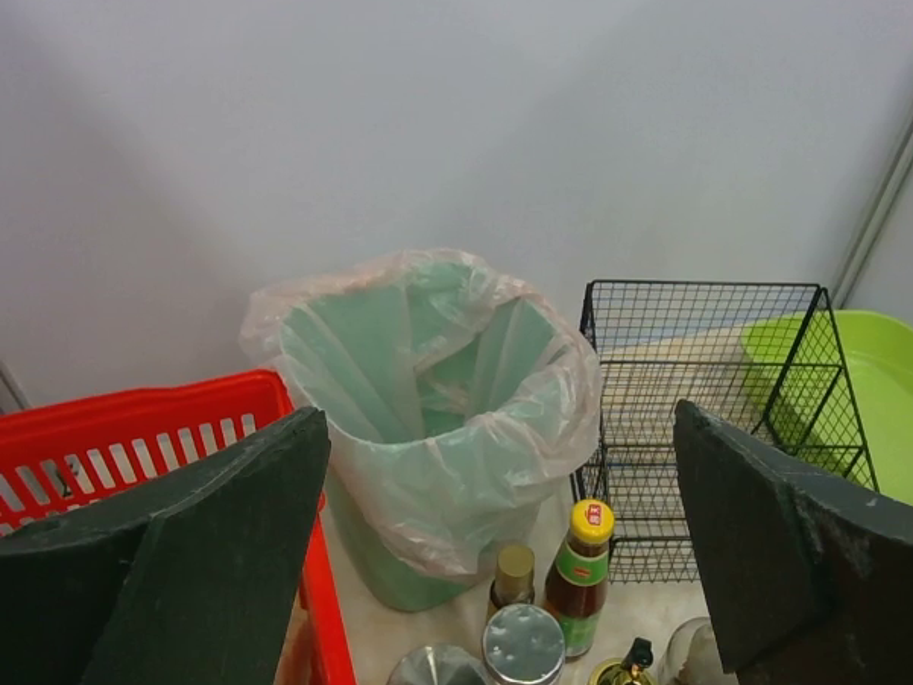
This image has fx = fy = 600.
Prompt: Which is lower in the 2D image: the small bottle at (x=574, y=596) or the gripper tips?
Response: The small bottle at (x=574, y=596).

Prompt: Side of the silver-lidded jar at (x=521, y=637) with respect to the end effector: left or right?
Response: Right.

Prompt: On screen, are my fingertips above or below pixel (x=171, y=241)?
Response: Below.

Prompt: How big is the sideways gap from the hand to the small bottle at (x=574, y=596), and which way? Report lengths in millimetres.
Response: Right 63mm.

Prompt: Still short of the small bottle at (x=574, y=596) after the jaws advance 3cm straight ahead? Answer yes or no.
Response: Yes.

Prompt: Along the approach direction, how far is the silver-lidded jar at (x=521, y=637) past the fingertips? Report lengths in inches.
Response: Approx. 1.0in.

